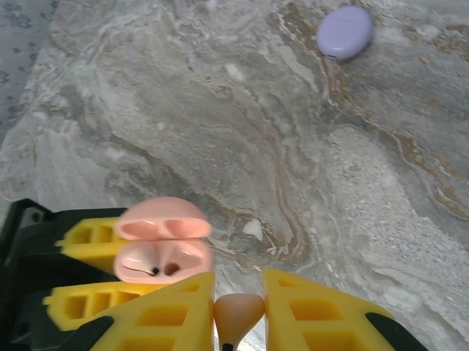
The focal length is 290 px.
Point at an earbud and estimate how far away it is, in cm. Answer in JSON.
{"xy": [141, 259], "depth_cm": 13.7}
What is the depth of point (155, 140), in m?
0.36
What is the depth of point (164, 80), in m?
0.38
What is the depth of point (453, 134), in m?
0.22
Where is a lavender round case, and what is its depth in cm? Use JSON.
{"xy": [346, 29], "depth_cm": 25.9}
